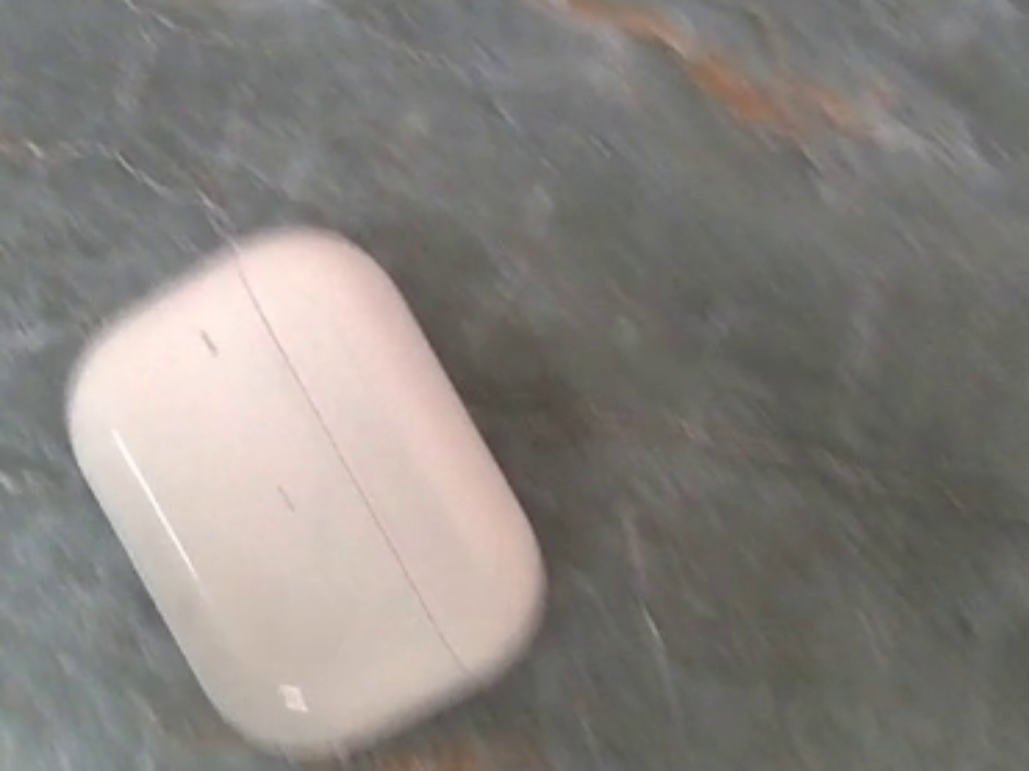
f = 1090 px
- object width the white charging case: 43 millimetres.
